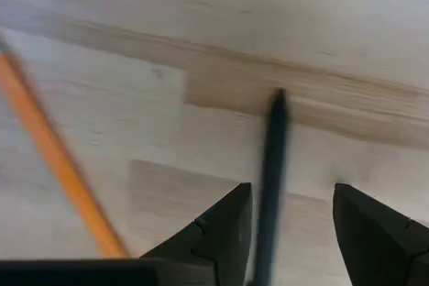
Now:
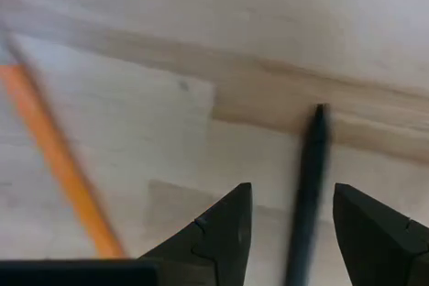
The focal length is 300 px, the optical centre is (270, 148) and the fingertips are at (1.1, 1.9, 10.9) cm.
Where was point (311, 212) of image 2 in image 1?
[276, 186]
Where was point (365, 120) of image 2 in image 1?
[319, 102]
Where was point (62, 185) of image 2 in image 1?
[52, 166]
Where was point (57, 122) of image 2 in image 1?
[42, 107]
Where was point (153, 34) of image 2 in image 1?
[129, 27]
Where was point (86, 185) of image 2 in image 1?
[74, 166]
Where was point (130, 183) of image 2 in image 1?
[113, 162]
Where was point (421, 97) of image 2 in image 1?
[368, 83]
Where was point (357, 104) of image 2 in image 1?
[312, 89]
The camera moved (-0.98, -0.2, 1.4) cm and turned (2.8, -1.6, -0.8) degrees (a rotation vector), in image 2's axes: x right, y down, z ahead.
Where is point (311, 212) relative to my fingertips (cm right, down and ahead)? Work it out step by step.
In image 1: (276, 186)
Lens distortion: small
With the camera's turn undone = (276, 186) rotated by (-2.8, 1.6, 0.8) degrees = (284, 201)
Disparity in x = 284 − 311 = -27 px
Pixels from centre = 284 − 270 = 14 px
Depth = (focal length × move right − pixels from centre × move ahead) ÷ disparity = (300 × (-0.98) − 14 × 1.4) ÷ (-27) = (-294 − 19.6) ÷ (-27) = -313.6 ÷ (-27) = 11.6 cm
Right of the camera = (x − centre x) × depth ÷ focal length = (311 − 270) × 11.6 ÷ 300 = 1.6 cm
Down from the camera = (y − centre y) × depth ÷ focal length = (212 − 148) × 11.6 ÷ 300 = 2.5 cm
Offset = (right, down, depth) − fingertips = (1.6, 2.5, 11.6) − (1.1, 1.9, 10.9) = (0.5, 0.6, 0.7) cm
Between the fingers? yes
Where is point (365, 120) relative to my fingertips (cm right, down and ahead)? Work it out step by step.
In image 1: (319, 102)
Lens distortion: small
With the camera's turn undone = (319, 102) rotated by (-2.8, 1.6, 0.8) degrees = (328, 117)
Disparity in x = 328 − 365 = -37 px
Pixels from centre = 328 − 270 = 58 px
Depth = (focal length × move right − pixels from centre × move ahead) ÷ disparity = (300 × (-0.98) − 58 × 1.4) ÷ (-37) = (-294 − 81.2) ÷ (-37) = -375.2 ÷ (-37) = 10.1 cm
Right of the camera = (x − centre x) × depth ÷ focal length = (365 − 270) × 10.1 ÷ 300 = 3.2 cm
Down from the camera = (y − centre y) × depth ÷ focal length = (120 − 148) × 10.1 ÷ 300 = -0.9 cm
Offset = (right, down, depth) − fingertips = (3.2, -0.9, 10.1) − (1.1, 1.9, 10.9) = (2.1, -2.8, -0.8) cm
Between the fingers? no
